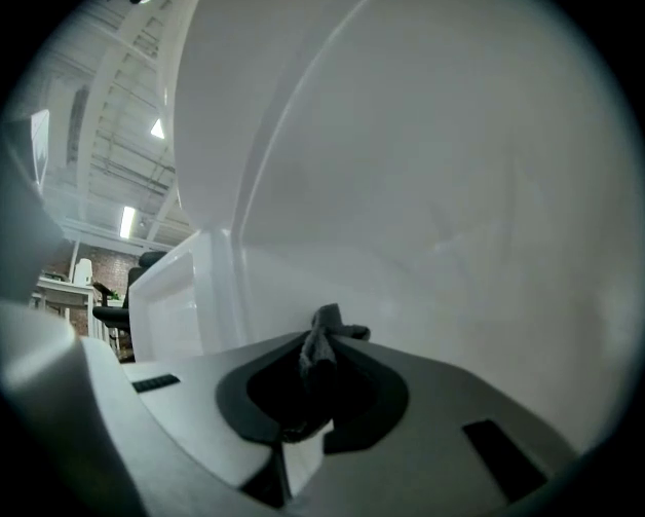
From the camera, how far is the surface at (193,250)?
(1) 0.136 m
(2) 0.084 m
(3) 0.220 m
(1)
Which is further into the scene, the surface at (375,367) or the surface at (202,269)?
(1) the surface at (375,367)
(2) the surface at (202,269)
(2)
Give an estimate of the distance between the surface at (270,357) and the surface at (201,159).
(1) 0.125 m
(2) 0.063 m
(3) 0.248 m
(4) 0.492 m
(1)
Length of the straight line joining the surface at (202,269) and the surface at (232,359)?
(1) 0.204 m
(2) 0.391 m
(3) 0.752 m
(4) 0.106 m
(4)
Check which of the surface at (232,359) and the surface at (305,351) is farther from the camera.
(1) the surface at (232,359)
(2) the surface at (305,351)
(2)
